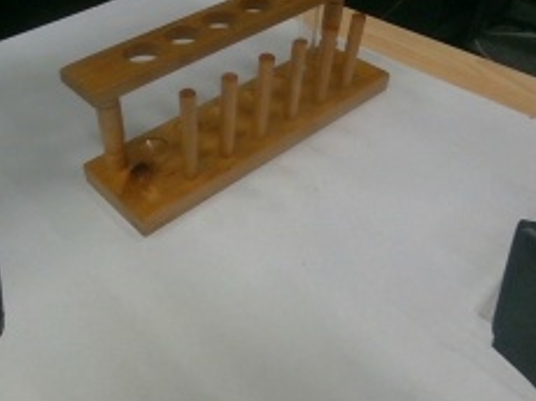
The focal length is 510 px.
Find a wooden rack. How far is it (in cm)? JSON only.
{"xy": [159, 171], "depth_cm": 32.1}
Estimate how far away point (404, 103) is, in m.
0.391
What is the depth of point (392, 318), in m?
0.257
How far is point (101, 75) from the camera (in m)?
0.272
